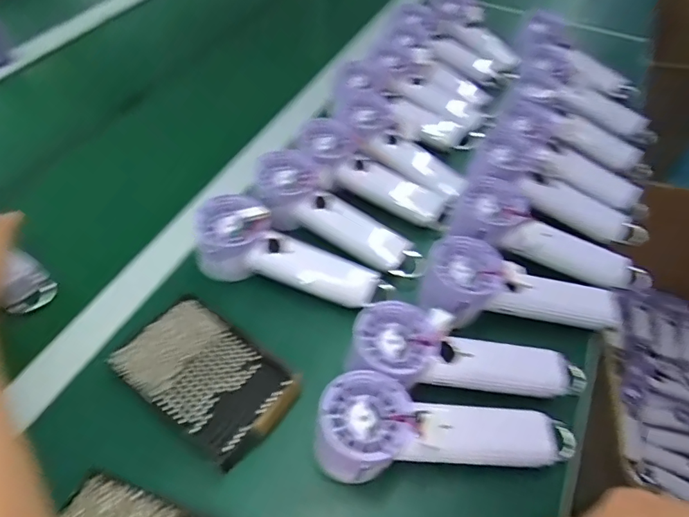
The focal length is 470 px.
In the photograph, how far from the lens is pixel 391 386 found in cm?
34.4

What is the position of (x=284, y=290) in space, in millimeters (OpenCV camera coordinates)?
(-57, 30, 450)

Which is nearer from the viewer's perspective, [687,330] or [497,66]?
[497,66]

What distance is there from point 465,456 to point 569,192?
319 millimetres

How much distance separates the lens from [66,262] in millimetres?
1031

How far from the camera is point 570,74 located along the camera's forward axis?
0.63 m

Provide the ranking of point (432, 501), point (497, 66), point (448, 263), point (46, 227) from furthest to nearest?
1. point (46, 227)
2. point (497, 66)
3. point (448, 263)
4. point (432, 501)

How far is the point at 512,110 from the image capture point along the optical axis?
1.842 ft

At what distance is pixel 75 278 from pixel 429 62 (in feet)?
2.88

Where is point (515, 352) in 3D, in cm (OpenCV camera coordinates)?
(14.4, 7.8, 39.7)

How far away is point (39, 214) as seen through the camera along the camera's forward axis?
100.7 centimetres

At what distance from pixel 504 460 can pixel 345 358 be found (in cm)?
14.9

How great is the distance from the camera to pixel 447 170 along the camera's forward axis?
0.55 m

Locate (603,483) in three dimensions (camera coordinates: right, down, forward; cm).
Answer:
(36.7, 32.0, 67.2)

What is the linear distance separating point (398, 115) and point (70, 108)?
0.70m

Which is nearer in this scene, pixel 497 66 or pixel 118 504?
pixel 118 504

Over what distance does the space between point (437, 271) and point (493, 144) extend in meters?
0.20

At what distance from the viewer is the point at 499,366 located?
0.38 metres

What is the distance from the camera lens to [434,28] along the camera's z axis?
71.3 cm

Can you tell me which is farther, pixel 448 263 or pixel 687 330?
pixel 687 330

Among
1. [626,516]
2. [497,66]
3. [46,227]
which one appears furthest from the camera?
[46,227]

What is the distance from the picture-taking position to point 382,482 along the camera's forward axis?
36.3 centimetres

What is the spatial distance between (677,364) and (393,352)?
3.629 ft
